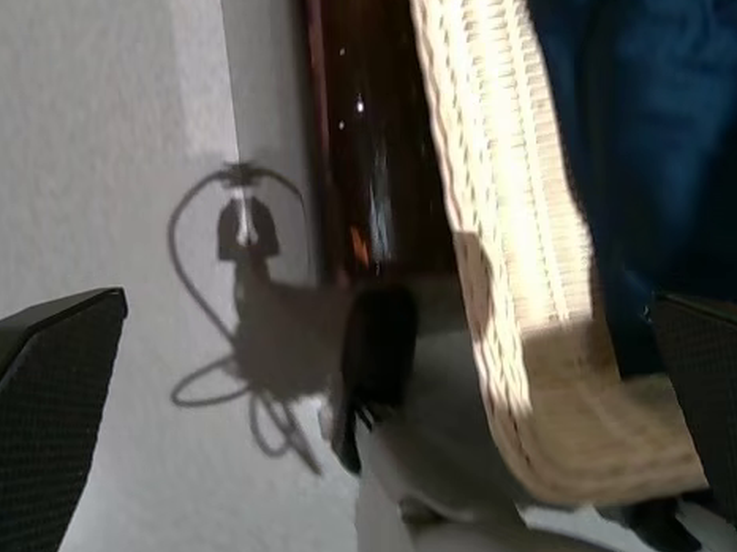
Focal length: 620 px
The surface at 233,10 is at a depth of 590 millimeters.
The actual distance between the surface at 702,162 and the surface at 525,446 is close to 137 millimeters.
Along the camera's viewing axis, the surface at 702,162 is 260 millimeters out.
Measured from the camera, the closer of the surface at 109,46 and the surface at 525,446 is the surface at 525,446.
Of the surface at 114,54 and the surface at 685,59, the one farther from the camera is the surface at 114,54.
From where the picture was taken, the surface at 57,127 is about 584 millimeters away.
